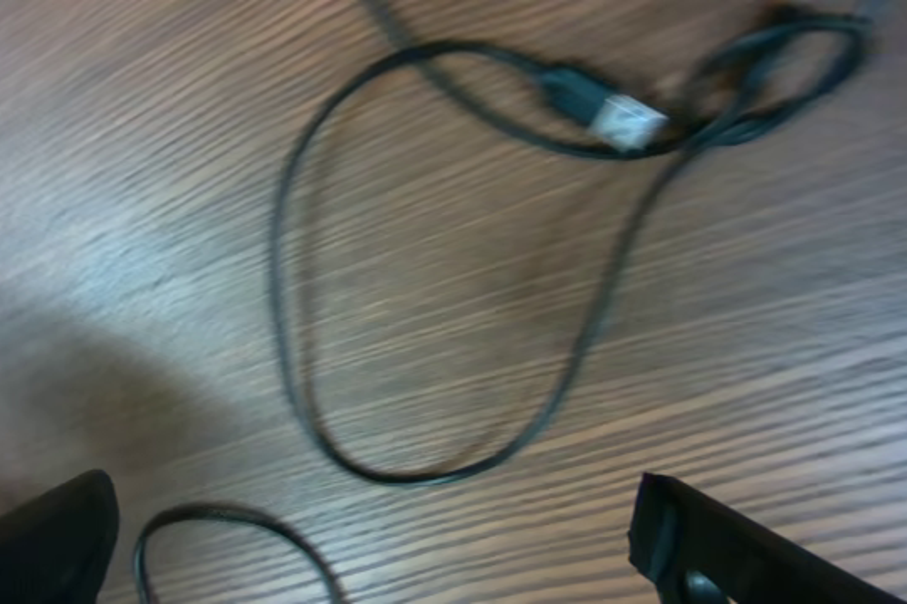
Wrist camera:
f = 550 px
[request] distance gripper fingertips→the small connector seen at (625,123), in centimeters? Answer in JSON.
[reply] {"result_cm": 11.7}
